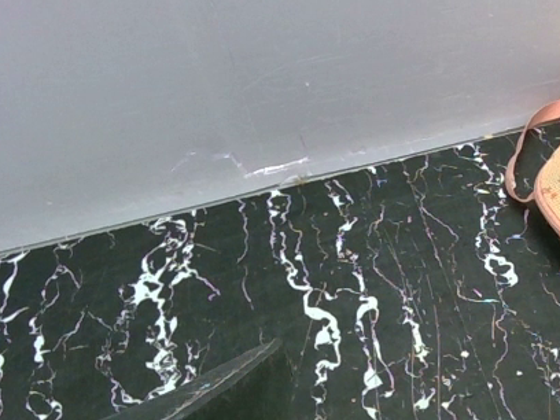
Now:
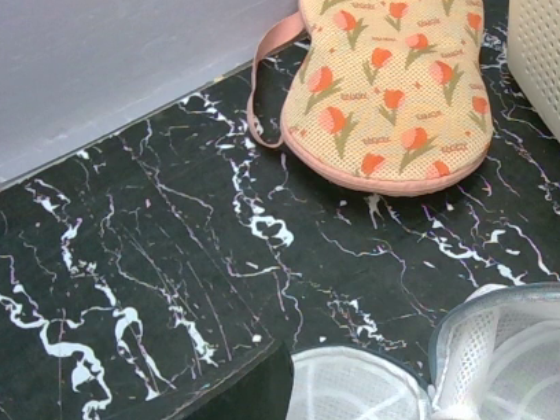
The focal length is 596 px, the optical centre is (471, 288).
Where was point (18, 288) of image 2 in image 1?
[298, 257]
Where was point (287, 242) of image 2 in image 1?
[511, 282]
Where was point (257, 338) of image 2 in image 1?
[465, 354]
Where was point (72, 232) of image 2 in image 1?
[347, 226]
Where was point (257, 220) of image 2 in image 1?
[491, 257]
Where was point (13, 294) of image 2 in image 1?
[293, 260]
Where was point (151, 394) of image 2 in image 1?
[370, 371]
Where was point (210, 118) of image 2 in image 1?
[476, 166]
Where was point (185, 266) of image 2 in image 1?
[424, 278]
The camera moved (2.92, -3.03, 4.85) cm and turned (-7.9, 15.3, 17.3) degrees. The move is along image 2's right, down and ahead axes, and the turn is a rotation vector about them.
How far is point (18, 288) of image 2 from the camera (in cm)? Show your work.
Match in image 1: (298, 257)
Lens distortion: too large to triangulate
Depth by eye ≈ 45.2 cm
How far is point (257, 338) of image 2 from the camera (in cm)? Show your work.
Match in image 1: (465, 354)
Lens distortion: small
Without the rotation = (465, 354) rotated by (7.9, -15.3, -17.3) degrees = (313, 296)
Parallax in x = 313 - 257 = 56 px
Pixels from centre = 313 - 471 = -158 px
Depth = (focal length * move right - pixels from centre * move ahead) / parallax = (596 * 2.92 - (-158) * 4.85) / 56 = (1740.32 - (-766.3)) / 56 = 2506.62 / 56 = 44.8 cm
